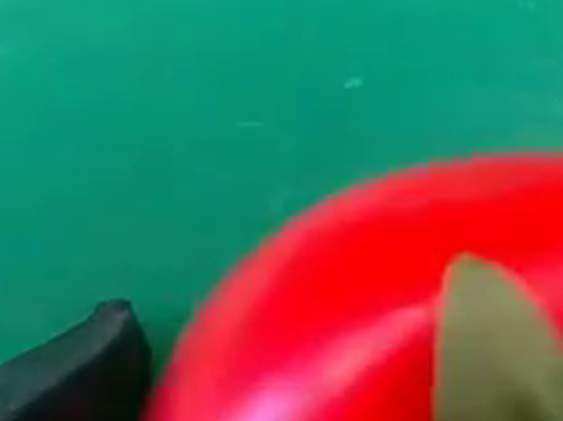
I need to know which of point column 534, row 115 and point column 214, row 355 is farther from the camera. -> point column 534, row 115
Estimate depth: point column 486, row 11. -> 121 mm
Given 200 mm, is point column 212, row 113 nearer the camera than that? -> yes
How much depth separates point column 433, row 214 from point column 126, row 251? -> 41 mm
Is point column 425, row 259 in excess of 100 mm from the lens? -> no
